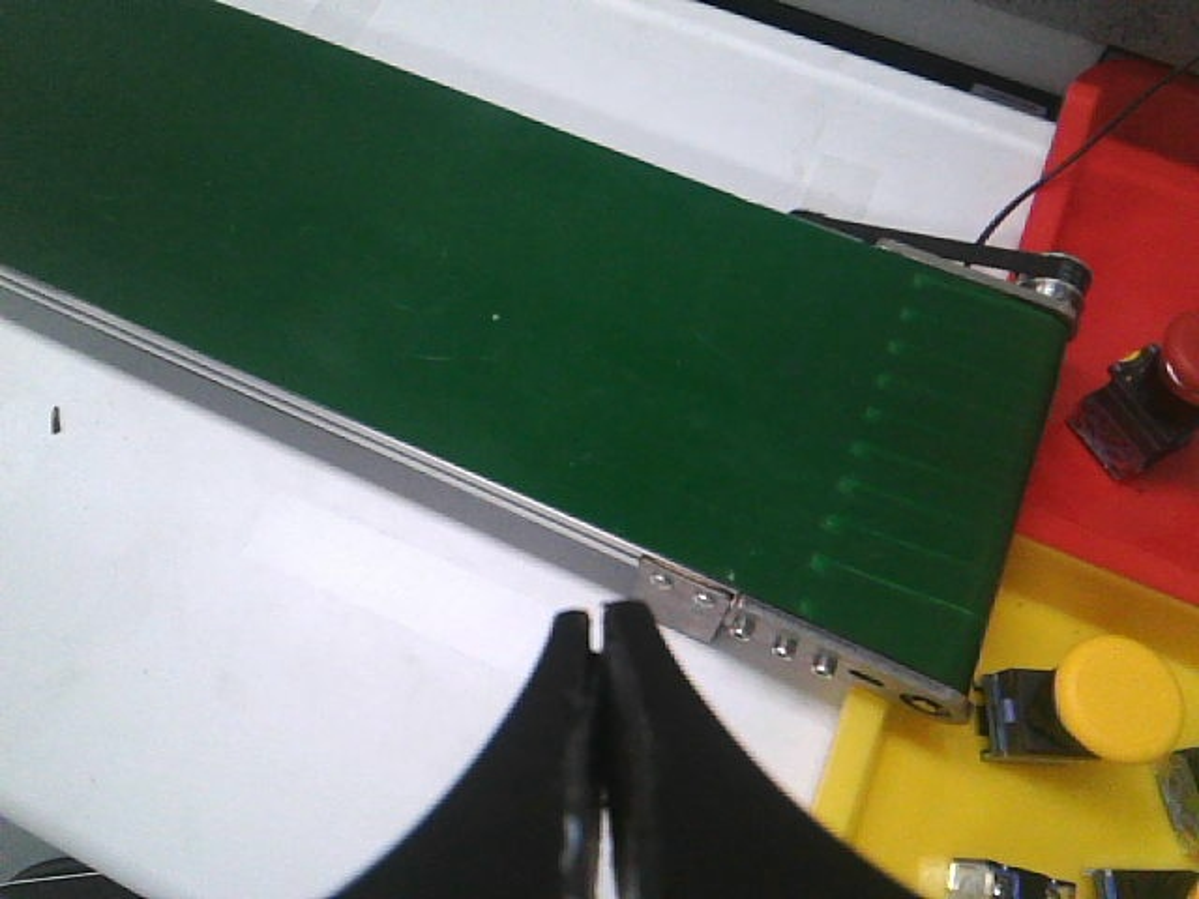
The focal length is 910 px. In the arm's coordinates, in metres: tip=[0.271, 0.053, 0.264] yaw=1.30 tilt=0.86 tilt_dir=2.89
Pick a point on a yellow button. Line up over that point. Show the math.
Yellow button: pixel (1117, 697)
Going straight down, the gripper lands at: (630, 846)
Error right in the image ~ 0.147 m
Error up in the image ~ 0.030 m
Image right, in the arm's axes = (cos(yaw), sin(yaw)) = (cos(1.30), sin(1.30)) = (0.267, 0.964)
Image up, in the arm's axes = (-sin(yaw), cos(yaw)) = (-0.964, 0.267)
Move = error right * image right + error up * image up = 0.147 * (0.267, 0.964) + 0.030 * (-0.964, 0.267) = (0.010, 0.150) m
Goal = tip + move = (0.271, 0.053) + (0.010, 0.150) = (0.281, 0.203) m
Length of the move = sqrt(0.010**2 + 0.150**2) = 0.150 m
Lined up before the move (within 0.02 m)? 0.150 >= 0.02, so no
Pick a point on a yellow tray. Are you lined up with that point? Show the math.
Yellow tray: pixel (909, 791)
Going straight down, the gripper lands at: (630, 846)
Error right in the image ~ 0.102 m
Error up in the image ~ 0.016 m
Image right, in the arm's axes = (cos(yaw), sin(yaw)) = (cos(1.30), sin(1.30)) = (0.267, 0.964)
Image up, in the arm's axes = (-sin(yaw), cos(yaw)) = (-0.964, 0.267)
Move = error right * image right + error up * image up = 0.102 * (0.267, 0.964) + 0.016 * (-0.964, 0.267) = (0.012, 0.103) m
Goal = tip + move = (0.271, 0.053) + (0.012, 0.103) = (0.283, 0.156) m
Length of the move = sqrt(0.012**2 + 0.103**2) = 0.104 m
Lined up (within 0.02 m)? 0.104 >= 0.02, so no
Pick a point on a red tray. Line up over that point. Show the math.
Red tray: pixel (1121, 210)
Going straight down, the gripper lands at: (630, 846)
Error right in the image ~ 0.245 m
Error up in the image ~ 0.272 m
Image right, in the arm's axes = (cos(yaw), sin(yaw)) = (cos(1.30), sin(1.30)) = (0.267, 0.964)
Image up, in the arm's axes = (-sin(yaw), cos(yaw)) = (-0.964, 0.267)
Move = error right * image right + error up * image up = 0.245 * (0.267, 0.964) + 0.272 * (-0.964, 0.267) = (-0.197, 0.309) m
Goal = tip + move = (0.271, 0.053) + (-0.197, 0.309) = (0.074, 0.362) m
Length of the move = sqrt((-0.197)**2 + 0.309**2) = 0.366 m
Lined up before the move (within 0.02 m)? 0.366 >= 0.02, so no
